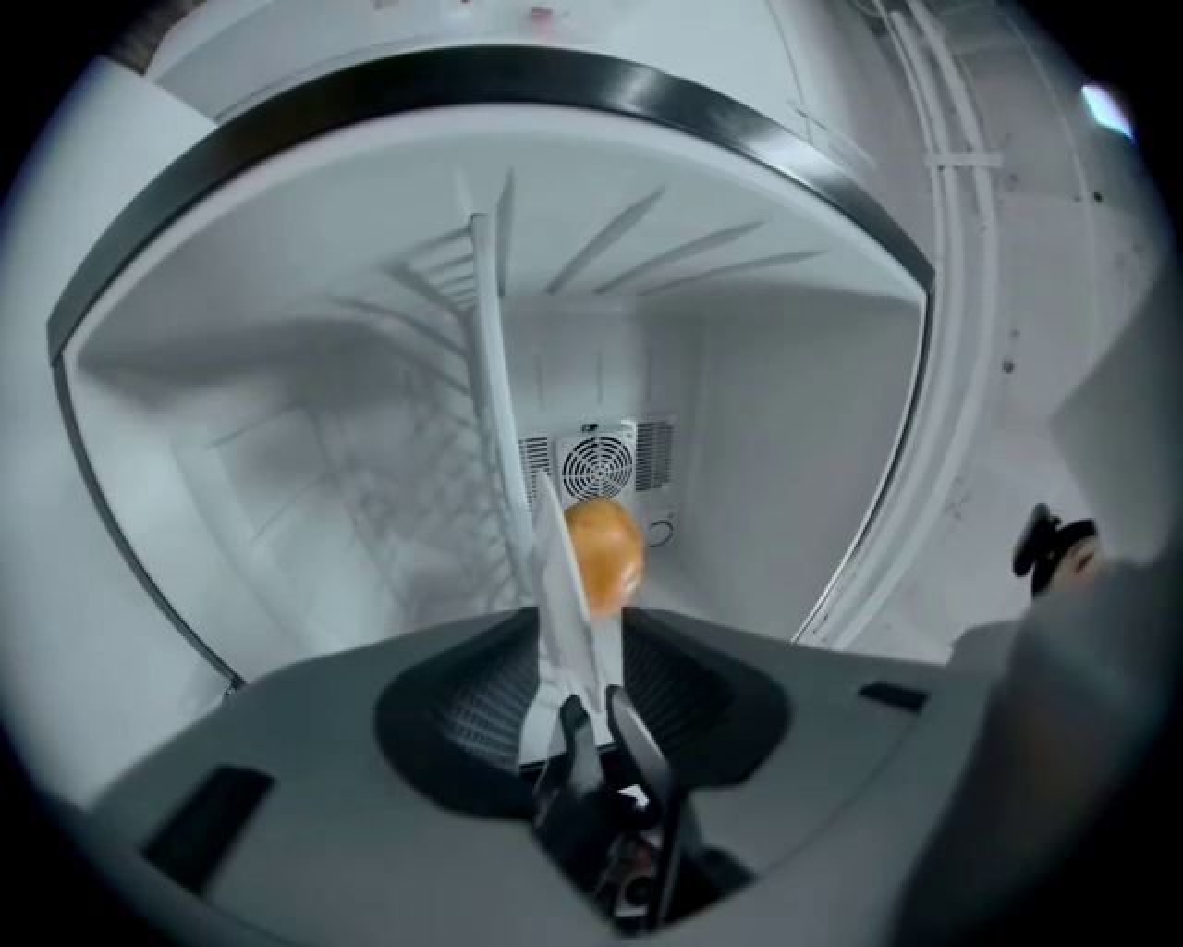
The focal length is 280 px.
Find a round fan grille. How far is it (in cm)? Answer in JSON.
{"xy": [597, 468], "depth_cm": 30.6}
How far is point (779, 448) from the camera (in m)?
0.228
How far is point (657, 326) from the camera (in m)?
0.263
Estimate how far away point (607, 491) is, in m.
0.325
